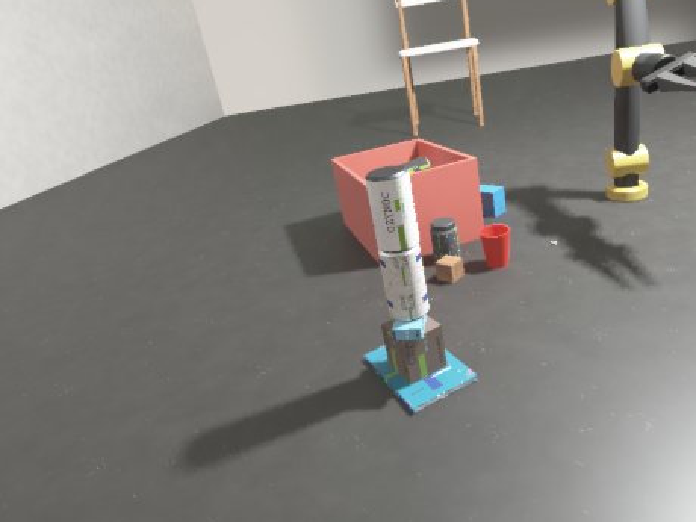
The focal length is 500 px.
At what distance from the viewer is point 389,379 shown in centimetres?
85.1

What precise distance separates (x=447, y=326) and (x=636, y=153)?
80.9 centimetres

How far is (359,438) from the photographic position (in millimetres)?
760

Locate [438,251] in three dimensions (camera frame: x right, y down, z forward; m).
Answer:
(0.225, -0.023, 1.213)

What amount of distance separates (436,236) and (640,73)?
22.83 inches

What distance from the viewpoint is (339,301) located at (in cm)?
115.8

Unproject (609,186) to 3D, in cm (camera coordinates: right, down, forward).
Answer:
(76.7, -21.6, 137.4)

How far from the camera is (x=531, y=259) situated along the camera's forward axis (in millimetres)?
1146

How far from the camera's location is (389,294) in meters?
0.794

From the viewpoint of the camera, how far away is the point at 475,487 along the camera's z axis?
0.634m

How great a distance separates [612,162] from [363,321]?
86.6 cm

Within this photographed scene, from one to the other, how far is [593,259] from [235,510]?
0.871 m

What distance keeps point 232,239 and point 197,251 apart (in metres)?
0.116

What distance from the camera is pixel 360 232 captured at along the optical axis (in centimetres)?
141.8

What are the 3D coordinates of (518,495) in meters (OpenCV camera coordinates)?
(0.210, 0.287, 0.609)

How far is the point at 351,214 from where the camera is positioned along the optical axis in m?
1.474

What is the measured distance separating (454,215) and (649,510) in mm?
833

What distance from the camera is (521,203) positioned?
149.0cm
